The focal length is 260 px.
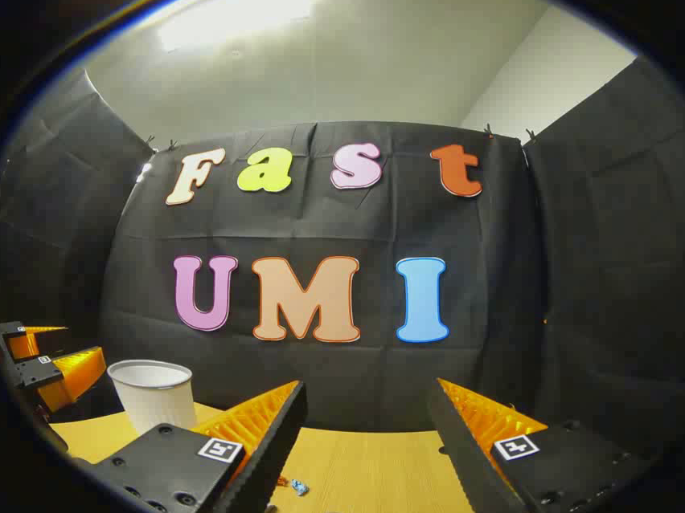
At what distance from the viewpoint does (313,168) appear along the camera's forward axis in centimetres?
93.9

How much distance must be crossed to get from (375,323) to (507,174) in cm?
80.9

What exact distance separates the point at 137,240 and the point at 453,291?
1277 millimetres

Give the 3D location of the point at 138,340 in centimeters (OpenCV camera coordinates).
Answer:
(-82.3, 33.2, 76.2)

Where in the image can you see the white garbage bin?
(152, 394)

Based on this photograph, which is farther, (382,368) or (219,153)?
(219,153)

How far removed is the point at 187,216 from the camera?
3.054 ft

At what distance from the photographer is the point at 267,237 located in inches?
33.29

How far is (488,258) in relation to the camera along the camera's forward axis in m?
0.74

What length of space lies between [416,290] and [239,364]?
1.984 feet

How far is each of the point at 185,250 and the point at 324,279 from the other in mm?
564

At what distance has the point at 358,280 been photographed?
764 mm

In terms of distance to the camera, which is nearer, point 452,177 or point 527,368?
point 527,368

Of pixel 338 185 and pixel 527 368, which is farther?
pixel 338 185

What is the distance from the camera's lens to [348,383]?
2.188 ft

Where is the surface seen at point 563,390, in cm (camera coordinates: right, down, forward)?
(66.3, 42.7, 48.2)

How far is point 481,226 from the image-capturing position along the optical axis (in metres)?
0.79

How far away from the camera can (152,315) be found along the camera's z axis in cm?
79.5
